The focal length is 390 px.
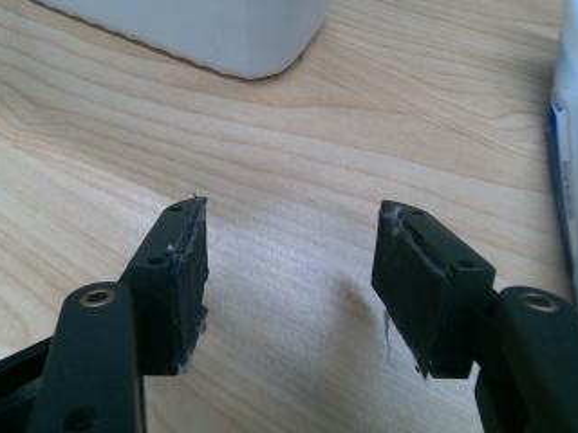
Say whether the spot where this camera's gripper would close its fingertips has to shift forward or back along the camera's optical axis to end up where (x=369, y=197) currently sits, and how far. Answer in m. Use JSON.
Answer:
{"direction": "forward", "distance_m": 0.022}

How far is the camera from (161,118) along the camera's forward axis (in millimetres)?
143

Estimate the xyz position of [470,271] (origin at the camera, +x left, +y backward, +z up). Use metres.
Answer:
(-0.031, -0.069, -0.009)

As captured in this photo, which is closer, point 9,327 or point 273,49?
point 9,327

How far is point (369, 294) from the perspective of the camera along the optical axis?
0.386 ft

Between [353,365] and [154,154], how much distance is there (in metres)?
0.09

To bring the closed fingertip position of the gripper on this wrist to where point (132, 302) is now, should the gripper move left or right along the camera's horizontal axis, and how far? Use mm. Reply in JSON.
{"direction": "left", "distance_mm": 26}

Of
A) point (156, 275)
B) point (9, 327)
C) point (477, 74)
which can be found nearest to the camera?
point (156, 275)

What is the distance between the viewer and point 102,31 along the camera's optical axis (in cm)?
16.4

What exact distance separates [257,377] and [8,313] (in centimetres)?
7.2

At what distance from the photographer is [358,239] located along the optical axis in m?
0.13

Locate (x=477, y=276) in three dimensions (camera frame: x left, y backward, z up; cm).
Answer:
(-3.2, -7.0, -1.0)

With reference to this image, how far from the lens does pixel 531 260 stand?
129 mm

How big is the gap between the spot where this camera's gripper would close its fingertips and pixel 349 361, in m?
0.04

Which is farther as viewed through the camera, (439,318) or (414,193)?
(414,193)

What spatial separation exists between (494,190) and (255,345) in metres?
0.10

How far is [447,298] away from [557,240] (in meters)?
0.09

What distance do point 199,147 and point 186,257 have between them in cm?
7.2

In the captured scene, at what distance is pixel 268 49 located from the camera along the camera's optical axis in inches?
5.56

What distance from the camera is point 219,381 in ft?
0.33

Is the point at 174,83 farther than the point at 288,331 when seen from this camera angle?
Yes

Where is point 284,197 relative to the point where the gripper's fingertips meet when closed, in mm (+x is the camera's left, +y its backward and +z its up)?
(2, -18, 13)

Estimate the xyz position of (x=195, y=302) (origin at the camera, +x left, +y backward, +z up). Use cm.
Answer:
(2.0, -8.2, -1.8)

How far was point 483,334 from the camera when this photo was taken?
72mm

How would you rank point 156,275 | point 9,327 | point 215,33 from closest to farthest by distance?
point 156,275
point 9,327
point 215,33

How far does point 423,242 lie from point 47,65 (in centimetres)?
15.9

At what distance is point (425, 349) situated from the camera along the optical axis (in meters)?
0.08
